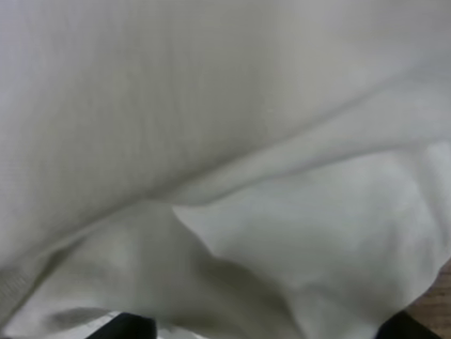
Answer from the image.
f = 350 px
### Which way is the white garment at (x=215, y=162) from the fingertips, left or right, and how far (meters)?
Looks like 0.013 m to the left.

